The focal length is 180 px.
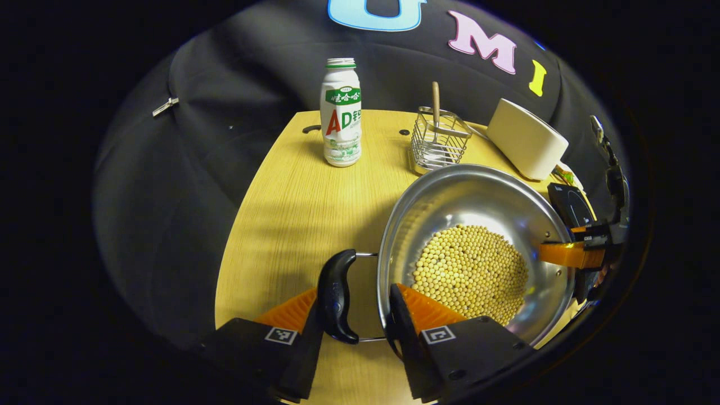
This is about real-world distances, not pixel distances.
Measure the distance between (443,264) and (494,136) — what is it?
464 millimetres

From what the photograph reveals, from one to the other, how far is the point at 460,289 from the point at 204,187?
0.707 meters

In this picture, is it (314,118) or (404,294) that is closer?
(404,294)

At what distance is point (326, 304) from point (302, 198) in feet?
0.574

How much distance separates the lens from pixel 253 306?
13.9 cm

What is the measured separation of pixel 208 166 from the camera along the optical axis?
432 millimetres

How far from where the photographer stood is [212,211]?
474mm

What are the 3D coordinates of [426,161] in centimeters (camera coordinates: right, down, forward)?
(10.8, -7.9, 26.5)

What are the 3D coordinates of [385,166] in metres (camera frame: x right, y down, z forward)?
(0.046, -0.076, 0.298)

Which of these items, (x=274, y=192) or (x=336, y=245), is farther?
(x=274, y=192)

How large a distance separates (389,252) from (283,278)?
12.2 centimetres

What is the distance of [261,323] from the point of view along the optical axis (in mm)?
65

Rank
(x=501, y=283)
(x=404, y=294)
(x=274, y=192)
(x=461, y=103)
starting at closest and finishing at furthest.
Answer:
(x=404, y=294) < (x=501, y=283) < (x=274, y=192) < (x=461, y=103)

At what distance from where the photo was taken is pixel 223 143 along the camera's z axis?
1.500ft

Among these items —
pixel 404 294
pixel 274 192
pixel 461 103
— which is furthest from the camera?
pixel 461 103

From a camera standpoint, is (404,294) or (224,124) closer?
(404,294)

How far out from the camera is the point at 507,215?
0.196 meters

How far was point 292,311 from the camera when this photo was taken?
3.52 inches

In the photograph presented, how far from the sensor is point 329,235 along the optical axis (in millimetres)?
207

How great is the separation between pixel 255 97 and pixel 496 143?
733 mm

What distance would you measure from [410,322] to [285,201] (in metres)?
0.220

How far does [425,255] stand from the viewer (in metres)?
0.184

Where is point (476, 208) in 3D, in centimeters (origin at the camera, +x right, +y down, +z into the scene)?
(16.0, 0.5, 20.8)
